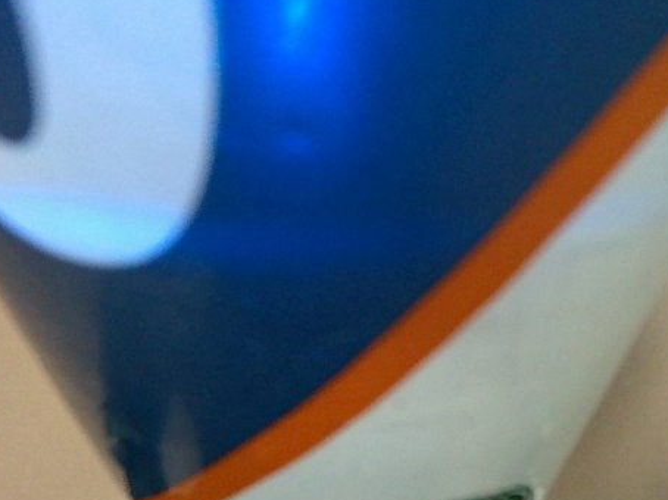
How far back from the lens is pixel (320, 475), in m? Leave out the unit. 0.104
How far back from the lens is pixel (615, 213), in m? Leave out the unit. 0.111
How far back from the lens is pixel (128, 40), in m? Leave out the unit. 0.097
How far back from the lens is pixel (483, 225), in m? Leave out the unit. 0.099
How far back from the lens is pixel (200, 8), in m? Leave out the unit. 0.092
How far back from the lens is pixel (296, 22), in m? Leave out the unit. 0.089
